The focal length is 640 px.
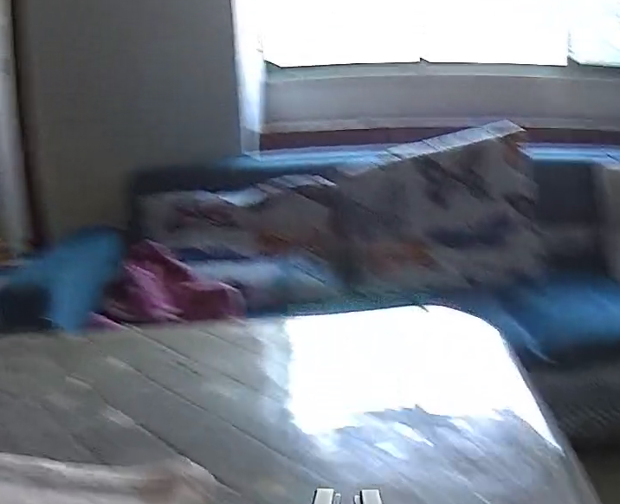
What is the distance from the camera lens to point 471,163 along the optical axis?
196.9cm

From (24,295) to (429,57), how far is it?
6.890 feet

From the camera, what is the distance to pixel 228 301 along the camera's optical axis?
1.642m

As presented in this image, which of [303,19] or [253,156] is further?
[303,19]

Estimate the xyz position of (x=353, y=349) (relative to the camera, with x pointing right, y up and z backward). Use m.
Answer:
(0.045, -0.099, -0.653)

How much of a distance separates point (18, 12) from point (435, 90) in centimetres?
174.3

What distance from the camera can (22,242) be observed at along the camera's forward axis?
4.355 m

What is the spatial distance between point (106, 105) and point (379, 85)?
1178mm

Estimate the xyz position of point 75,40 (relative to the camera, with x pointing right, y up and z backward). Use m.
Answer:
(-0.832, 0.777, -2.114)

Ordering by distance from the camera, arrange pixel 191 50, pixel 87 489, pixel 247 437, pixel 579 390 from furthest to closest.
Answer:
pixel 191 50, pixel 579 390, pixel 247 437, pixel 87 489

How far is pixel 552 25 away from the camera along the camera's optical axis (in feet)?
9.097

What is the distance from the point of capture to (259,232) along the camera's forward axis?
1.991 meters

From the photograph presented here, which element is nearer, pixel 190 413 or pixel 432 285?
pixel 190 413

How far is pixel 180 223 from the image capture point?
2.008 m

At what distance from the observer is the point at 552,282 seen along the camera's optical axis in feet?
6.124

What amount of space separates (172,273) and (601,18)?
2356mm

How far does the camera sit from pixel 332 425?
19.84 inches

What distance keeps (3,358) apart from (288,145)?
1.820 m

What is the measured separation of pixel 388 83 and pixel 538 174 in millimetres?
932

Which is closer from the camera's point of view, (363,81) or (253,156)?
(253,156)

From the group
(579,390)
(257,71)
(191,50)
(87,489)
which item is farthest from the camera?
(257,71)

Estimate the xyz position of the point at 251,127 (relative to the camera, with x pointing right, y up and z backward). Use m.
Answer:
(-0.214, 0.457, -2.321)

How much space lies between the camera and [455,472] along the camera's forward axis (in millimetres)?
424
